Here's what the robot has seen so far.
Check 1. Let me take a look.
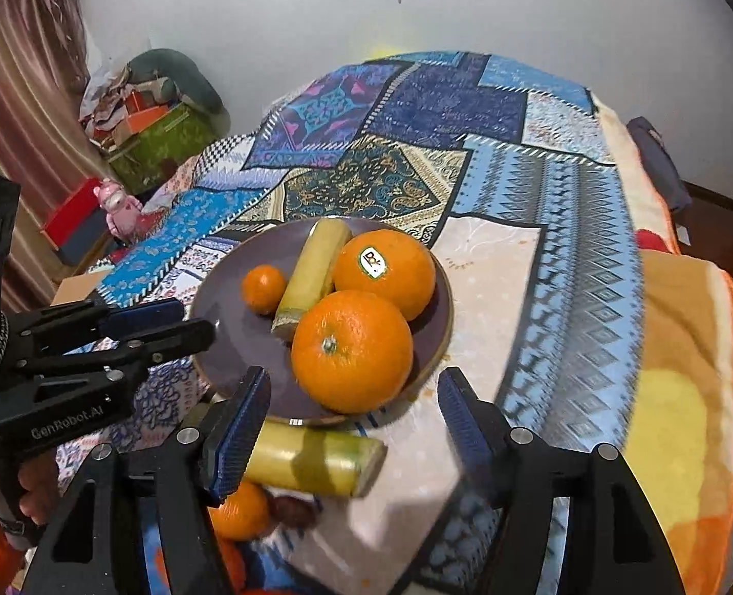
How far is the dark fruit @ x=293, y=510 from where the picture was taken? Approximately 0.137 m
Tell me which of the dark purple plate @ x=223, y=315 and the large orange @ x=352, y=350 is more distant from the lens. The dark purple plate
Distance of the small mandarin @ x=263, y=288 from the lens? Approximately 0.214 m
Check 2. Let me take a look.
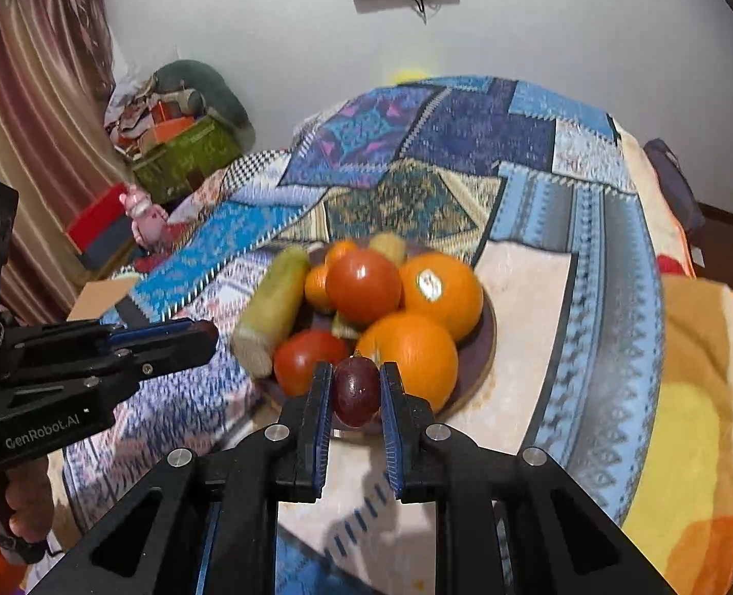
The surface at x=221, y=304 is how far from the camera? Approximately 0.290 m
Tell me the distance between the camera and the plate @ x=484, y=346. Approximately 0.209 m
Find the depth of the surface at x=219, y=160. Approximately 1.382 m
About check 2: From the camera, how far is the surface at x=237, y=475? Approximately 0.060 m
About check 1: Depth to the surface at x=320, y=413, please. Approximately 0.165 m
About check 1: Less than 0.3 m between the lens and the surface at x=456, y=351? Yes
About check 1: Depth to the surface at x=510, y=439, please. Approximately 0.072 m
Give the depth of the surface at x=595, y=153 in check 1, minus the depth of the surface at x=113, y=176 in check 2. -0.905 m
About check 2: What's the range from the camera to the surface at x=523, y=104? Approximately 0.411 m
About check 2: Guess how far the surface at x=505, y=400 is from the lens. Approximately 0.184 m
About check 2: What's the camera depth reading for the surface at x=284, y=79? Approximately 1.187 m
